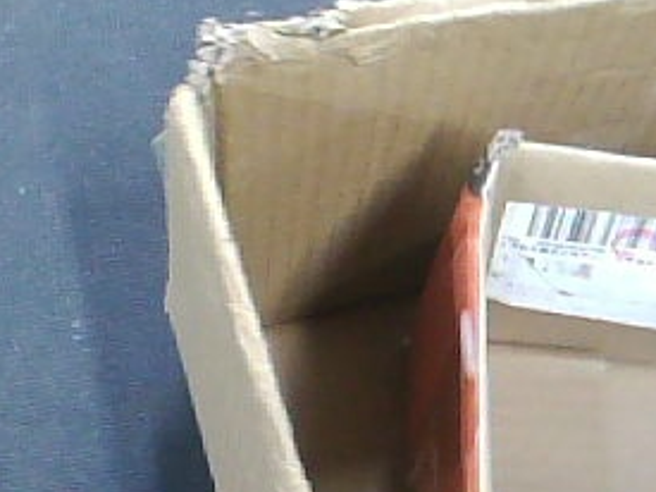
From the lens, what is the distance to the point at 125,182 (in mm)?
515

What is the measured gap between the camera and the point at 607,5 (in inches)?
12.76

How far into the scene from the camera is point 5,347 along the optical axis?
0.476 meters

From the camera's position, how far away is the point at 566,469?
43.0cm

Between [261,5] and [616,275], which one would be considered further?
[261,5]

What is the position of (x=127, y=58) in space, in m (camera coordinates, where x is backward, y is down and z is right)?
(-0.548, -0.088, -0.094)

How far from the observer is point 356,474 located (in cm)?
45.9

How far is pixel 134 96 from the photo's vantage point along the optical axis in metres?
0.539

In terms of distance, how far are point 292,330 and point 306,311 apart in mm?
11

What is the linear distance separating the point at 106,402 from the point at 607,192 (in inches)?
8.65

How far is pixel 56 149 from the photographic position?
51.9cm

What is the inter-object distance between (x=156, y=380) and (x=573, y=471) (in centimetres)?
16.4

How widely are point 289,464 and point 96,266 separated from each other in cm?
25.4

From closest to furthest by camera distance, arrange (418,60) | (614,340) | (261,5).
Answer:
(418,60) → (614,340) → (261,5)

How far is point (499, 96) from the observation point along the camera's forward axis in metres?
0.354

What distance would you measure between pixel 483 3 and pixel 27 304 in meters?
0.253

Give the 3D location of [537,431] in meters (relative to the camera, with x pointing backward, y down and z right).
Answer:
(-0.438, 0.067, 0.076)

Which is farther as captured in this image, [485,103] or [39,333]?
[39,333]

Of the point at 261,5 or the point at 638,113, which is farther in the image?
the point at 261,5

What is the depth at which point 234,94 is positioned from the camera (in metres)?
0.315

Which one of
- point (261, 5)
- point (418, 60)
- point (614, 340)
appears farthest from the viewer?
point (261, 5)

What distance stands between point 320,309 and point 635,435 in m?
0.127

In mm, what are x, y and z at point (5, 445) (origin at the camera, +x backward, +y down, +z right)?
(-459, 77, -125)
